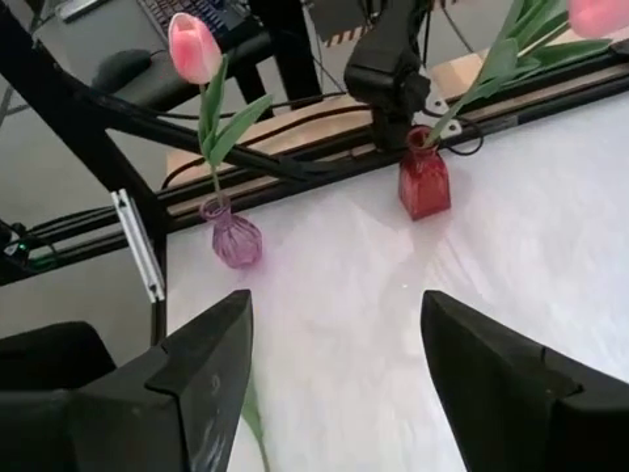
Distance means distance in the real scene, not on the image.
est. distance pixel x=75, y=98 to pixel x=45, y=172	2187 mm.
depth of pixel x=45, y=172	2231 mm.
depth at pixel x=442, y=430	400 mm.
